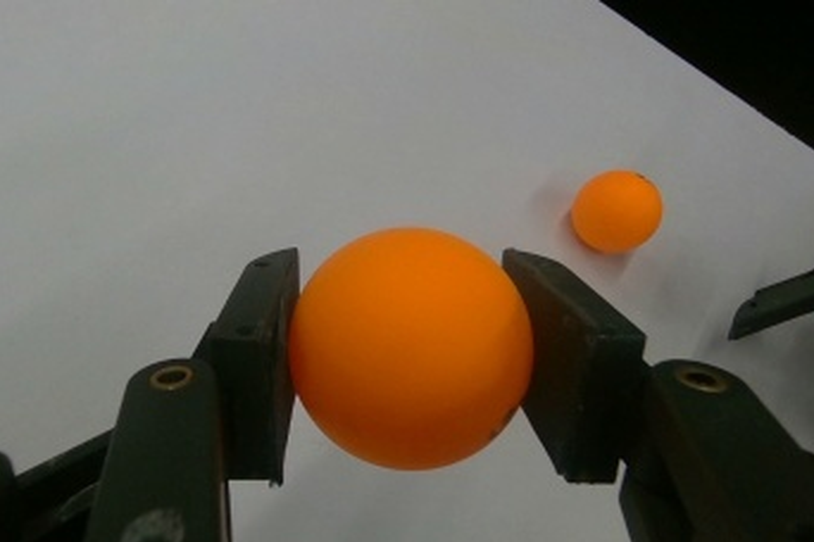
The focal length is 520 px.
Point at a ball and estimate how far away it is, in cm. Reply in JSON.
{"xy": [412, 348], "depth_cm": 7.8}
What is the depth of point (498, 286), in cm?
8.6
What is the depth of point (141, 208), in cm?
20.8
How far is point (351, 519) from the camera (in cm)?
17.6
